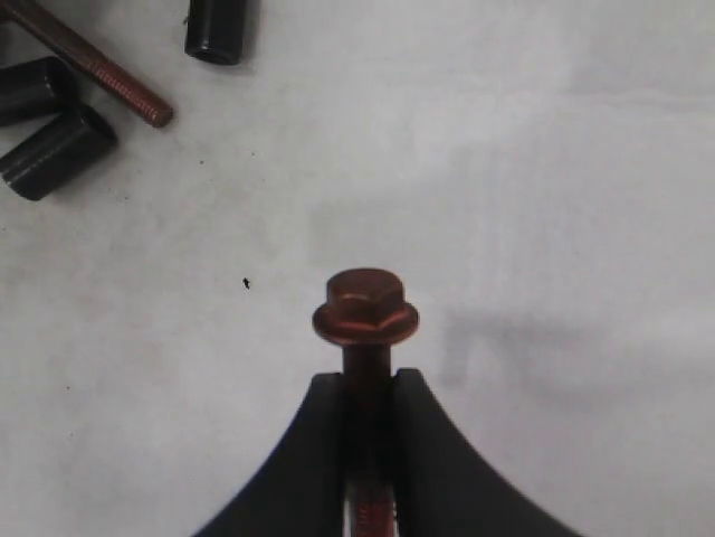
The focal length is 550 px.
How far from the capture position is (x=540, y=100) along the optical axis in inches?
6.64

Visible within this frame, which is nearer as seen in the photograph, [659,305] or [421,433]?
[421,433]

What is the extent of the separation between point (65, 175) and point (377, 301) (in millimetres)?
129

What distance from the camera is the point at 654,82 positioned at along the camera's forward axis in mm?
166

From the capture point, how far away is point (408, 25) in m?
0.169

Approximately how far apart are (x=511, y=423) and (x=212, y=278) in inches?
4.26

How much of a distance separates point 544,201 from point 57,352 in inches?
6.48

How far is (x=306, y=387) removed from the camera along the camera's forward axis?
0.602ft

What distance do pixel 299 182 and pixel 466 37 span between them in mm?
68

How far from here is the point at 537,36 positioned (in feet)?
0.547

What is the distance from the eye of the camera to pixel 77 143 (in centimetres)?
17.3

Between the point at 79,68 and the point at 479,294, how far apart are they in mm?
145

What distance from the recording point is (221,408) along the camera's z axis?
0.183 metres

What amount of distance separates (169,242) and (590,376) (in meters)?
0.143

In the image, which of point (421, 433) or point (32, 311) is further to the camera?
point (32, 311)

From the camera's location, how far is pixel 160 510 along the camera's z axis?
189 mm

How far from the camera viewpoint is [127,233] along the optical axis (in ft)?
0.592

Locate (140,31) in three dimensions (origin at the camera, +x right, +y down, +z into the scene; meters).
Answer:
(-0.069, -0.067, 0.174)

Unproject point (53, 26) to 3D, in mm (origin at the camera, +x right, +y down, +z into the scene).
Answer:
(-97, -69, 174)

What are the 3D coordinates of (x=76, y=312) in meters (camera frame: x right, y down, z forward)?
(-0.094, 0.022, 0.182)
